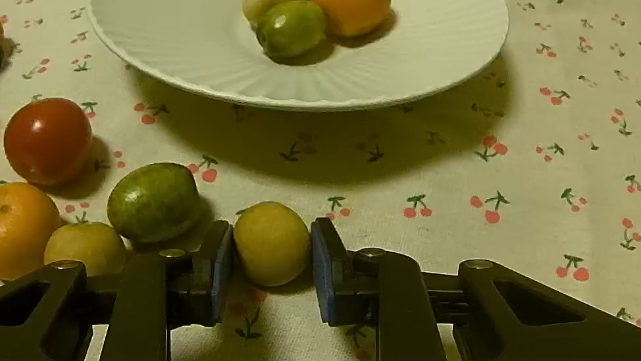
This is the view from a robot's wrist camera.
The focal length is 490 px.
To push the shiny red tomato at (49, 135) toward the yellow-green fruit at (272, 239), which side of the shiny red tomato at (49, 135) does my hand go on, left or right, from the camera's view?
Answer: left
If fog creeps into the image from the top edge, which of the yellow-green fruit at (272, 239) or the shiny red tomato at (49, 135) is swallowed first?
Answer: the shiny red tomato
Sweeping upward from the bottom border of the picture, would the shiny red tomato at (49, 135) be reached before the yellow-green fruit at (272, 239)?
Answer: no
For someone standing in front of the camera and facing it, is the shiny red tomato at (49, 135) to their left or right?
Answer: right
